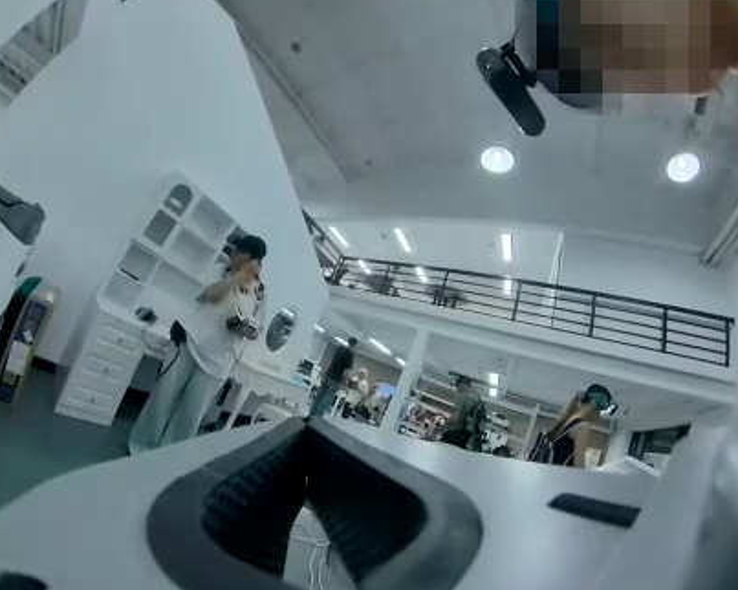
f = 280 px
Question: Depth-wise, the spot at pixel (136, 257) or the spot at pixel (195, 268): which comes first?
Answer: The spot at pixel (136, 257) is closer.

Question: At what distance from the camera does the spot at pixel (286, 317) appear? In metres, please.
Answer: The camera is 3.2 m from the spot at pixel (286, 317).

Question: From the spot at pixel (488, 294), how far is the spot at pixel (136, 257)? In metres, please.
Answer: Close to 5.5 m.

Question: Checking: how far is the spot at pixel (497, 371) from my camera right now? In metres, please.
Answer: Depth: 5.7 m.

Question: Please compute the straight-line distance between the spot at pixel (251, 123) and the spot at pixel (497, 371). In metres, please.
Answer: Approximately 6.1 m.

